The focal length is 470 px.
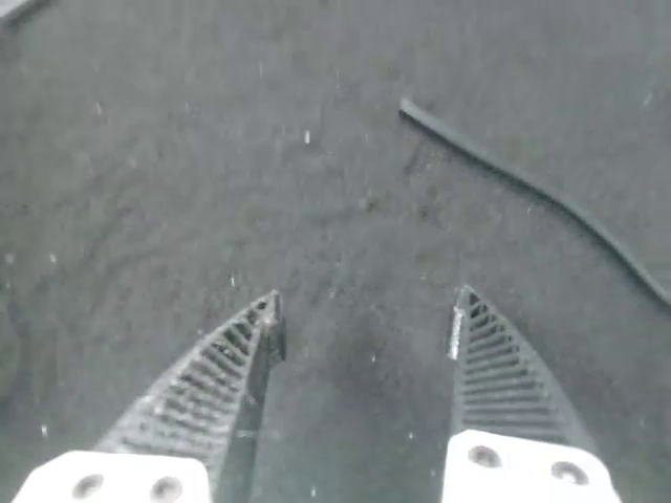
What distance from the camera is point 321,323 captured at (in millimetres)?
152

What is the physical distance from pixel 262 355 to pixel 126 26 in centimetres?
14.7

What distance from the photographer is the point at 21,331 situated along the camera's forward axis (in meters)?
0.150

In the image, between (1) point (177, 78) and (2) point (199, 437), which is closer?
(2) point (199, 437)

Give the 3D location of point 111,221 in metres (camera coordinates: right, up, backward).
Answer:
(-0.074, 0.008, -0.161)

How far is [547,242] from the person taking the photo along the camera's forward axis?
162 mm

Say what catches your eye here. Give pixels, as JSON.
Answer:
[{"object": "black cable", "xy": [527, 182]}]

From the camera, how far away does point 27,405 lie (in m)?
0.143

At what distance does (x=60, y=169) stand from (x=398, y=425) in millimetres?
142

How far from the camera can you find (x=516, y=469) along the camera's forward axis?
2.93 inches

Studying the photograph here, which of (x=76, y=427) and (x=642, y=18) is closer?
(x=76, y=427)

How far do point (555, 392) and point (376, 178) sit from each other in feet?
0.312

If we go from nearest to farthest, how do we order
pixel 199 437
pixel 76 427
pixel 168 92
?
pixel 199 437 < pixel 76 427 < pixel 168 92

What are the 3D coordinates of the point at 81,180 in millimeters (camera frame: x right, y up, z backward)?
(-86, 22, -166)

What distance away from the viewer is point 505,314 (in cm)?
15.4

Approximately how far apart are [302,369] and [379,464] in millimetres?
35

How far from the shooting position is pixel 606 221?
164mm

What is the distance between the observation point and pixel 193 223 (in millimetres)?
162
